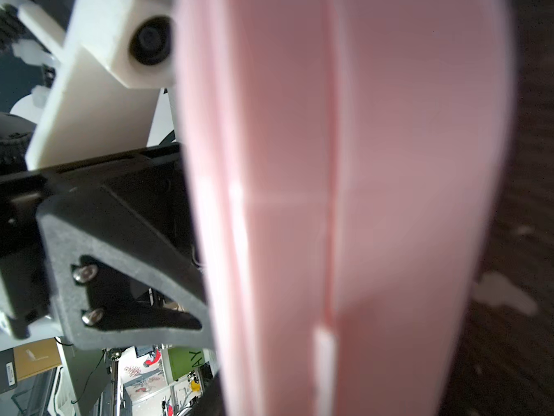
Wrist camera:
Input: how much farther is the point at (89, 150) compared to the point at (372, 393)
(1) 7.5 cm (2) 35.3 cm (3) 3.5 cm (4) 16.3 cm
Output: (1) 7.5 cm
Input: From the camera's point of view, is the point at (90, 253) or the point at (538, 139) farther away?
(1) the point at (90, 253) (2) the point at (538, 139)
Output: (1) the point at (90, 253)
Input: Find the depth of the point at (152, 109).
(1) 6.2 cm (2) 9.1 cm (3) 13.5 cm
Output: (3) 13.5 cm
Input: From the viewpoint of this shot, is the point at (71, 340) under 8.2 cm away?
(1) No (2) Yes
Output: (1) No
